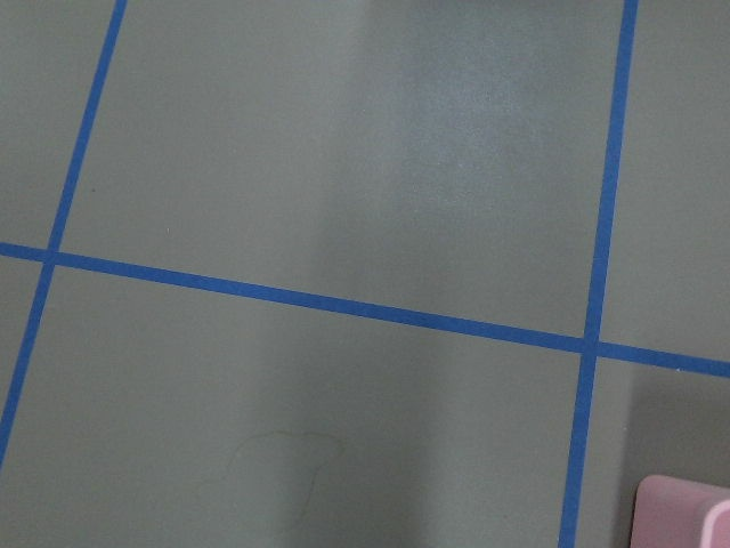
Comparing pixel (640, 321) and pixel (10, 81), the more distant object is pixel (10, 81).
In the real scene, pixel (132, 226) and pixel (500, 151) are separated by 28.0 centimetres, point to point.
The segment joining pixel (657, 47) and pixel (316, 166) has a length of 26.2 centimetres.
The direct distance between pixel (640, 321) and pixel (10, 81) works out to 52.1 centimetres.
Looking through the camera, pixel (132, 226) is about 40.2 centimetres away.
